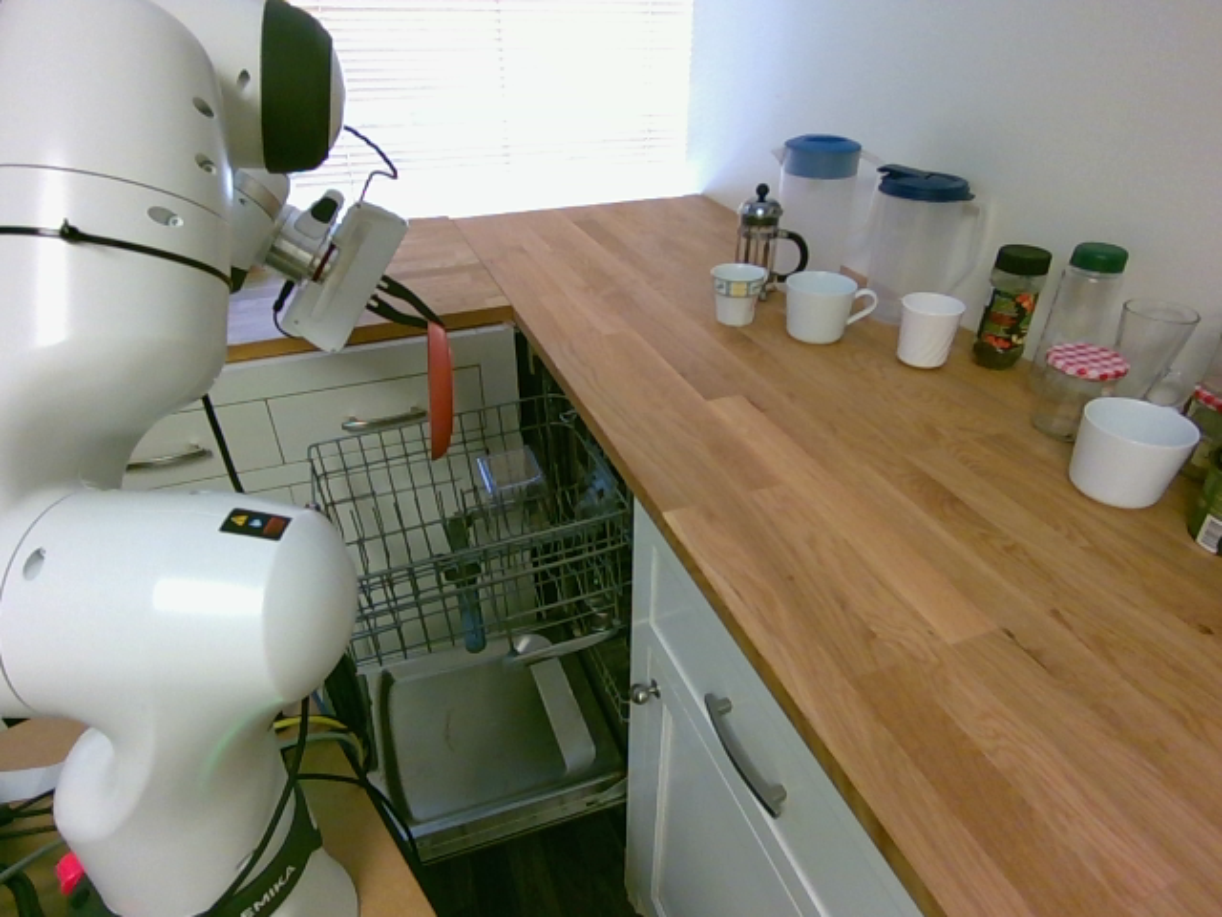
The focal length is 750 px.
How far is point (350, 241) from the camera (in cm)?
94.4
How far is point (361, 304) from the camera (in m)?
0.97
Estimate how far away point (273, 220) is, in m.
0.84
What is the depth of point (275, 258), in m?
0.91
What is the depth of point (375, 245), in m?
0.95
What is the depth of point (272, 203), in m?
0.82
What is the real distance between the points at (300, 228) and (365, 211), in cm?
8.1
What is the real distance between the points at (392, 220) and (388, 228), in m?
0.01
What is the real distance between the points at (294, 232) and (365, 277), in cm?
9.7
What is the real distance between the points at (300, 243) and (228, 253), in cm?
12.4
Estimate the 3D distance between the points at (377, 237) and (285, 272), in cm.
11.9
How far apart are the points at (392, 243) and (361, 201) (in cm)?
6.0
